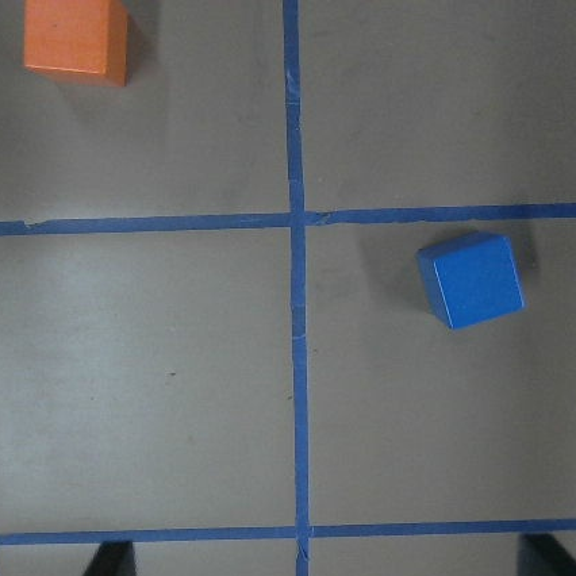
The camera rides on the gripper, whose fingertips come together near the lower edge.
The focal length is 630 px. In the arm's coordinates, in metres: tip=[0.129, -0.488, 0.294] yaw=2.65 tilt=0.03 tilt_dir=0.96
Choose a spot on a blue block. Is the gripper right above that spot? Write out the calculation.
Blue block: at (469, 271)
Spot straight below the gripper: (294, 347)
Error right in the image ≈ 0.109 m
Error up in the image ≈ 0.055 m
Image right, in the arm's axes = (cos(yaw), sin(yaw)) = (cos(2.65), sin(2.65)) = (-0.882, 0.472)
Image up, in the arm's axes = (-sin(yaw), cos(yaw)) = (-0.472, -0.882)
Move = error right × image right + error up × image up = 0.109 × (-0.882, 0.472) + 0.055 × (-0.472, -0.882) = (-0.122, 0.003) m
New position = tip + move = (0.129, -0.488) + (-0.122, 0.003) = (0.007, -0.485) m
Length of the move = √((-0.122)² + 0.003²) = 0.122 m
Lined up (within 0.02 m)? 0.122 ≥ 0.02, so no
